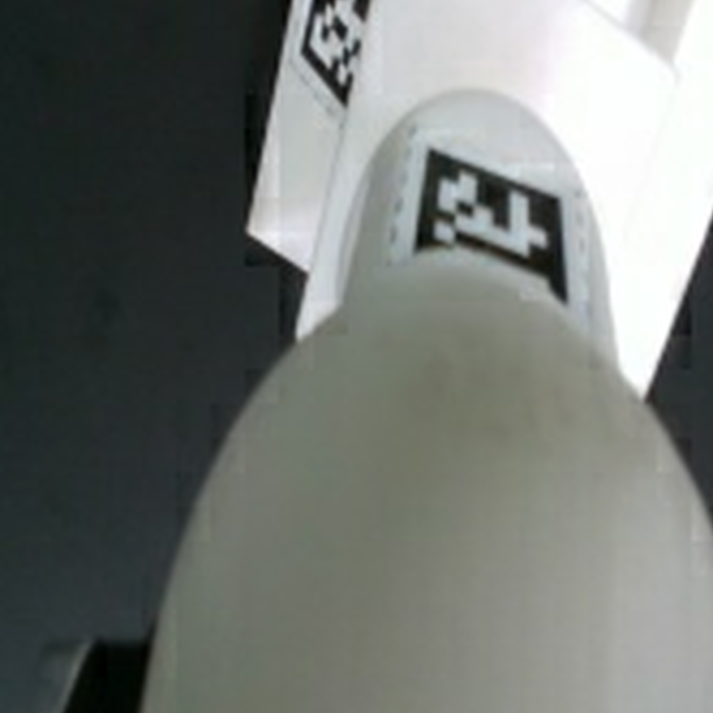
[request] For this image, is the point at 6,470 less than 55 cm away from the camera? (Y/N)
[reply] Y
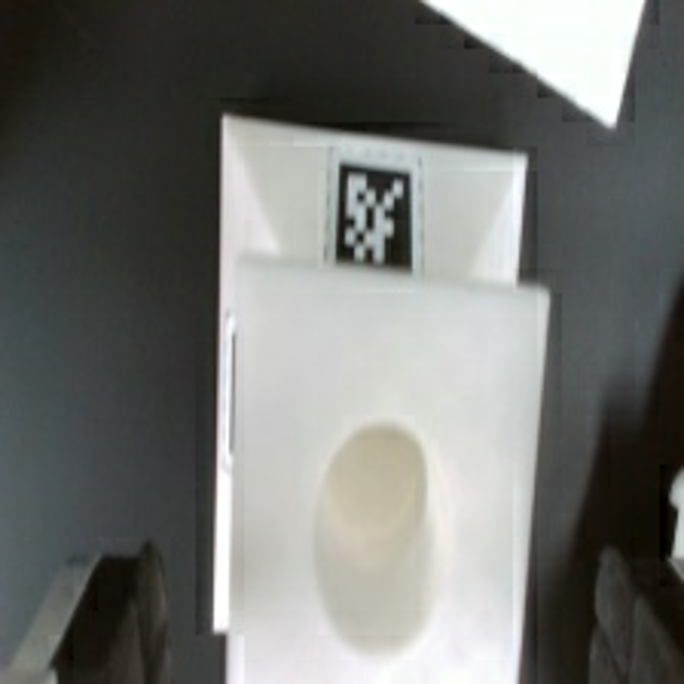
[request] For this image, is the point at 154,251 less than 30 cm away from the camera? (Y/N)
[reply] Y
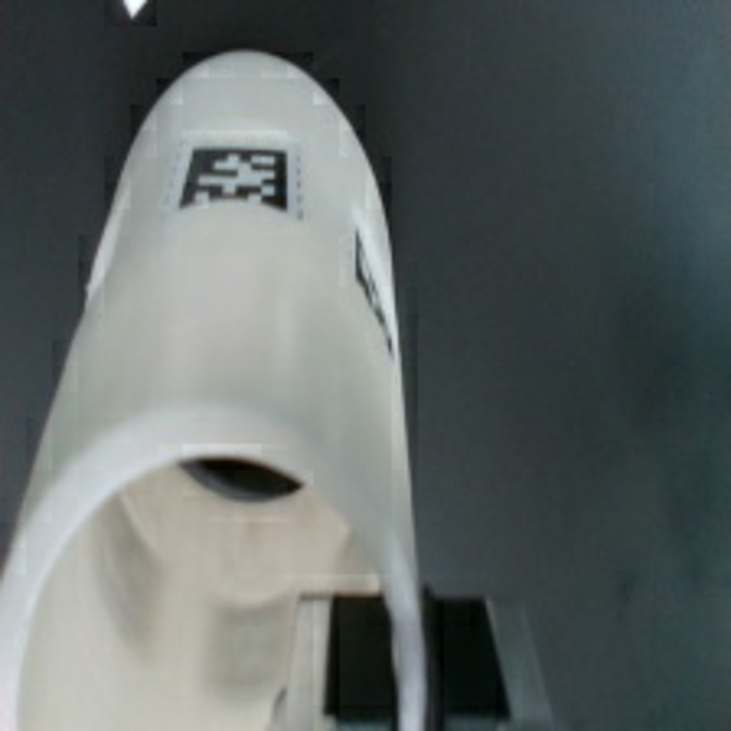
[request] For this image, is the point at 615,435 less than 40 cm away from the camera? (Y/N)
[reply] Y
